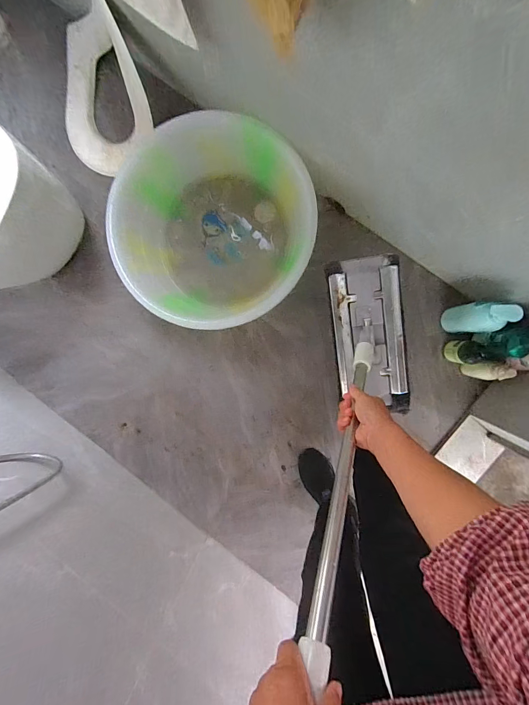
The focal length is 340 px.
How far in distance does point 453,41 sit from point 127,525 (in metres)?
1.102

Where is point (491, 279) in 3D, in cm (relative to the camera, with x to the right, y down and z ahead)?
(51.2, -16.6, 75.6)

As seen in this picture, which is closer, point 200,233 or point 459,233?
point 459,233

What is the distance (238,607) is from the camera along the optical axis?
0.878 m

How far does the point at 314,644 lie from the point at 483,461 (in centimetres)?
84.0

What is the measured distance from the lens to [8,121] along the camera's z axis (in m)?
0.977

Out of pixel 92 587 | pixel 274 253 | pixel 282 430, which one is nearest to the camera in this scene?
pixel 92 587

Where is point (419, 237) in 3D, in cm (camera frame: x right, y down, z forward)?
(37.4, -27.8, 81.1)

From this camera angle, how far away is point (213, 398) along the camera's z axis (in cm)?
104.7

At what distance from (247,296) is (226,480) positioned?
0.570 m

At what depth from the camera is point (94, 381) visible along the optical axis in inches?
42.64

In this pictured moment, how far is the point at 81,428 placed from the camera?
42.34 inches

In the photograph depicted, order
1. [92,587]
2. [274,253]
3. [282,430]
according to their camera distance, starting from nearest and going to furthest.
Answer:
[92,587]
[274,253]
[282,430]

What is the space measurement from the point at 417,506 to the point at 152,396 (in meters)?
0.876

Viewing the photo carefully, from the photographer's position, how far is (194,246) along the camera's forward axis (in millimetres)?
999

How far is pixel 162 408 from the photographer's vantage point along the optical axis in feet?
3.512

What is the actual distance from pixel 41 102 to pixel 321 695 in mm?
1398

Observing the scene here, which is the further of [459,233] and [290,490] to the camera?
[290,490]

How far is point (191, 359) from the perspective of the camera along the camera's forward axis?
1054 mm

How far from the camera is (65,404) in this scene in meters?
1.079

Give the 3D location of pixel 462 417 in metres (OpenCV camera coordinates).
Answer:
(0.570, 0.187, 0.965)

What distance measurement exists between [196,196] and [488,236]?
0.749 meters

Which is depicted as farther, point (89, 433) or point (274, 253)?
point (89, 433)
